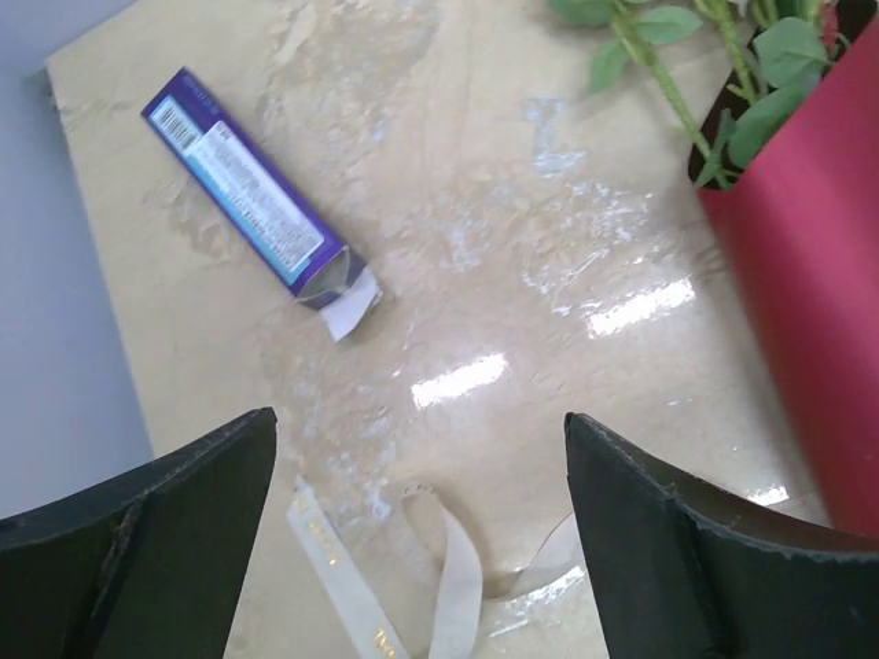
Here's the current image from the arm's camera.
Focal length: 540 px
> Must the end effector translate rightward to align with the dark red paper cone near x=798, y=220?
yes
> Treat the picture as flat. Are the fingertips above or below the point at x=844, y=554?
above
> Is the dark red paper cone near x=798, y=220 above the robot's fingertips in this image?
yes
